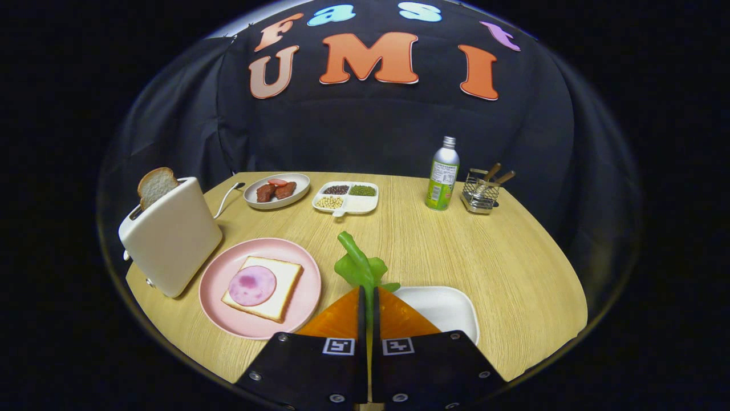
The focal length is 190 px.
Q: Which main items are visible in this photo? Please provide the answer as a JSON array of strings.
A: ["toaster", "bread slices", "pink plate", "round pink slice of food", "dish of reddish-brown food", "divided white dish", "green and silver bottle", "metal basket", "green leafy item", "white tray", "gripper", "table", "dark curtain", "colourful letters"]
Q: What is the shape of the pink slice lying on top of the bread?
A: The pink slice is round.
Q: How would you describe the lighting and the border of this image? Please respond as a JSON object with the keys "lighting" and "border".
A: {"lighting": "the tabletop is brightly lit", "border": "black, surrounding a rounded wide-angle view"}
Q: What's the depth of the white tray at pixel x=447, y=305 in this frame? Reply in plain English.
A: The range from the camera to the white tray at pixel x=447, y=305 is 21.6 cm.
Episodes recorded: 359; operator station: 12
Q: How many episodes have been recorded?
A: A total of 359 episodes have been recorded.
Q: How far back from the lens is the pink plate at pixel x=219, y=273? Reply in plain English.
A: In this image, the depth of the pink plate at pixel x=219, y=273 is roughly 22.7 cm.
